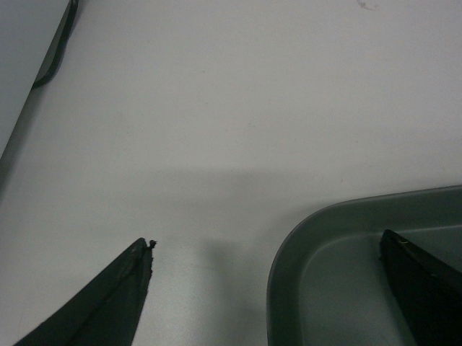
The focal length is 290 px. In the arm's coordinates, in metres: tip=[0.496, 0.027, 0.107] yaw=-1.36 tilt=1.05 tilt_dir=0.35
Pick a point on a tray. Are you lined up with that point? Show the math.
Tray: pixel (339, 267)
Where the gripper would land, going straight down: (270, 257)
Offset right in the picture ≈ 0.026 m
Offset up in the picture ≈ -0.007 m
Picture right, in the arm's axes = (cos(yaw), sin(yaw)) = (cos(-1.36), sin(-1.36)) = (0.209, -0.978)
Picture up, in the arm's axes = (-sin(yaw), cos(yaw)) = (0.978, 0.209)
Move = offset right × picture right + offset up × picture up = 0.026 × (0.209, -0.978) + (-0.007) × (0.978, 0.209) = (-0.001, -0.027) m
Goal = tip + move = (0.496, 0.027) + (-0.001, -0.027) = (0.495, 0.000) m
Distance to move = √((-0.001)² + (-0.027)²) = 0.027 m
Lined up (within 0.02 m)? 0.027 ≥ 0.02, so no
